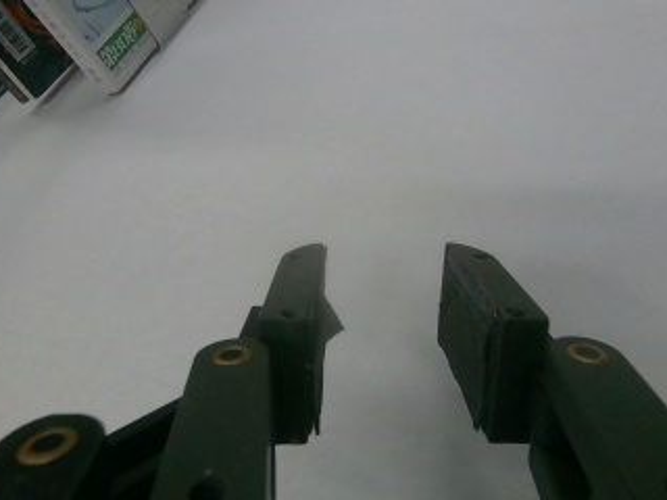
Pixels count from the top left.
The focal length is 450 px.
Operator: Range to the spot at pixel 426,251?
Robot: 14.7 cm
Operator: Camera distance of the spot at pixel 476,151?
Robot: 16.5 cm
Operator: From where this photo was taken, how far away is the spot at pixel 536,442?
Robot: 7.1 cm
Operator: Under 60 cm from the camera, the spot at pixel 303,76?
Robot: yes
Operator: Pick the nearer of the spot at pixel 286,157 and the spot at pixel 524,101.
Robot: the spot at pixel 524,101
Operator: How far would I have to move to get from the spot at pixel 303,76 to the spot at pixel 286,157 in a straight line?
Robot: 6.2 cm
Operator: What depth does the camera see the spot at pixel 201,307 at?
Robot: 16.9 cm
